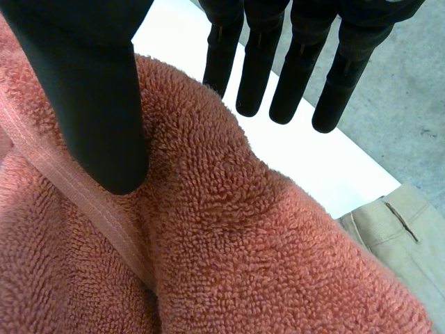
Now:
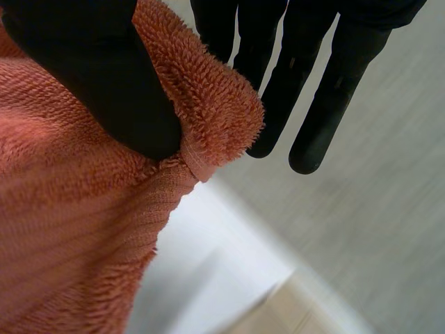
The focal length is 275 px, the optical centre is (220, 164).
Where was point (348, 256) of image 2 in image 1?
out of view
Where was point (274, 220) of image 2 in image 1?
[380, 140]
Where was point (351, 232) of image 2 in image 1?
out of view
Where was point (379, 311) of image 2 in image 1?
out of view
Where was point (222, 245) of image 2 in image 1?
[336, 159]
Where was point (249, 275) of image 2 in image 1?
[361, 184]
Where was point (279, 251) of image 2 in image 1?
[383, 169]
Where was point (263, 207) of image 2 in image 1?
[369, 128]
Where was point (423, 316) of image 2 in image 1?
out of view
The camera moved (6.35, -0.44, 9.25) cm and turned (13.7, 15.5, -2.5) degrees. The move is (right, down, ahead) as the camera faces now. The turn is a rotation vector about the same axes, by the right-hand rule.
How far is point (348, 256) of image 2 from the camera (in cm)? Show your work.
Same point in image 1: out of view, so can't triangulate
Depth ≈ 52.3 cm
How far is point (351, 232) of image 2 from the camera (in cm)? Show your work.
Same point in image 1: out of view, so can't triangulate
Depth ≈ 51.6 cm
